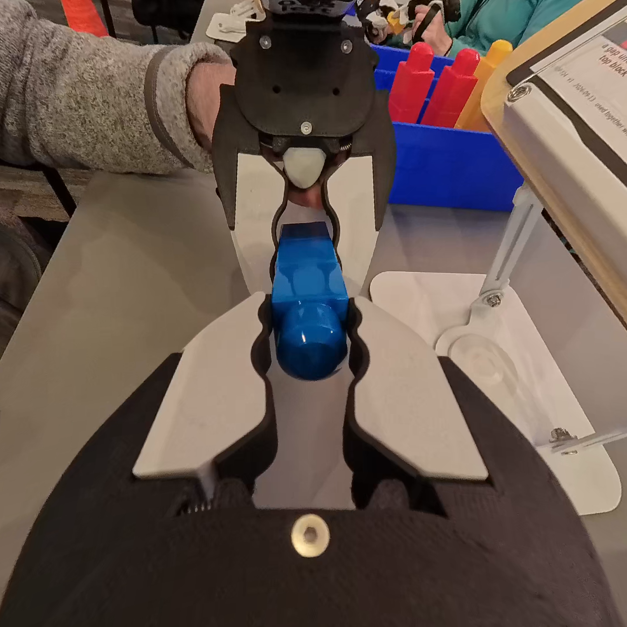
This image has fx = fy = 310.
(1) Let me know the depth of the point at (498,547).
Solution: 5.3 cm.
(2) How much distance lies between the point at (301,111) and the point at (206,109), point to point?
Solution: 10.6 cm.
(3) What depth does the camera see the point at (213,250) at?
Solution: 31.3 cm.
(4) Say whether the point at (206,109) is located less than 10 cm from the camera that shot this.
Solution: No.
(5) Is distance camera to the point at (143,94) smaller than 10 cm?
Solution: No.
(6) Estimate the distance from the camera to the point at (301,111).
Solution: 16.3 cm.
(7) Along the viewing direction, how far away is the point at (152,352)?
Solution: 24.5 cm.
